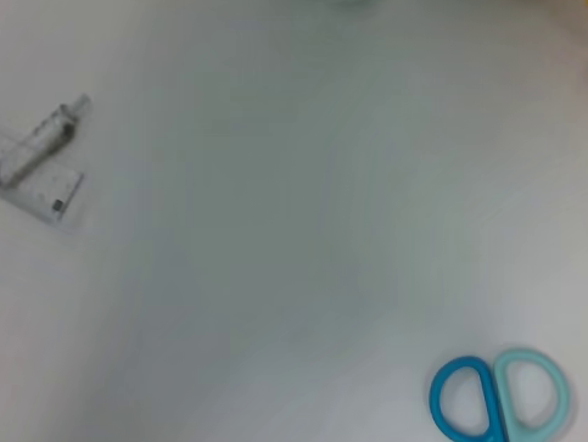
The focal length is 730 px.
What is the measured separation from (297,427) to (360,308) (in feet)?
0.188

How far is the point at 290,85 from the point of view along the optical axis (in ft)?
1.139

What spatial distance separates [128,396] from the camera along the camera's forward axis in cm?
34.4

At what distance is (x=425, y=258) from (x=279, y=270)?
0.216ft

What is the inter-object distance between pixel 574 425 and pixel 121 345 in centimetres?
20.1

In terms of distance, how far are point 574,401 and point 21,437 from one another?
25.1 cm

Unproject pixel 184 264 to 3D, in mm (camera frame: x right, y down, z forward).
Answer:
(-51, 21, 348)

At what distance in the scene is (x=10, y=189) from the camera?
1.269ft

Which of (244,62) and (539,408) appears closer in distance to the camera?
(539,408)

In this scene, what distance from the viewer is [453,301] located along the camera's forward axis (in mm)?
305

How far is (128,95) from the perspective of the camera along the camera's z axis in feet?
1.233

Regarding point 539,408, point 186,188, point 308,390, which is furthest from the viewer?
point 186,188

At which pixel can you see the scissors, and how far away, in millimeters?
[502, 413], 286 millimeters

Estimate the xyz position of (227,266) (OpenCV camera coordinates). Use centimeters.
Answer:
(-3.1, 2.1, 34.1)

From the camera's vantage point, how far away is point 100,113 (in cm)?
37.9

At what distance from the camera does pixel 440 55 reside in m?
0.326

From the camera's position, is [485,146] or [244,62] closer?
[485,146]

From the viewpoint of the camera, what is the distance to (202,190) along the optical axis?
1.154ft
